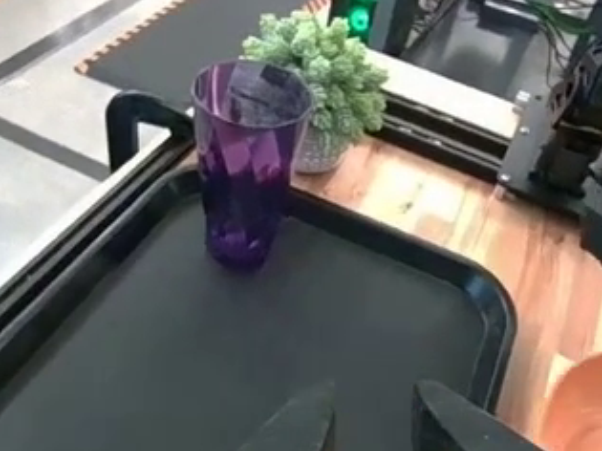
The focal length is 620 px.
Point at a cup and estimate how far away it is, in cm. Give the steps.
Pixel: (253, 104)
Edge pixels: (253, 62), (253, 270)
Apparent span = 270 - 62 = 208 px
Real span ≈ 17.5 cm
Depth = focal length * real span / apparent span = 620 * 17.5 / 208 = 52.2 cm
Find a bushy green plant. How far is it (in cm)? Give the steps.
Pixel: (301, 42)
Edge pixels: (273, 15), (381, 126)
Apparent span = sqrt((381 - 273)^2 + (126 - 15)^2) = 155 px
Real span ≈ 14.9 cm
Depth = focal length * real span / apparent span = 620 * 14.9 / 155 = 59.6 cm
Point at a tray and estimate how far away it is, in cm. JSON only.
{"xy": [163, 346], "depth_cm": 49.3}
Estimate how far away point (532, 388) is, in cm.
52.9
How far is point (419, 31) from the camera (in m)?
2.411
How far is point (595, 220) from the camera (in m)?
0.392
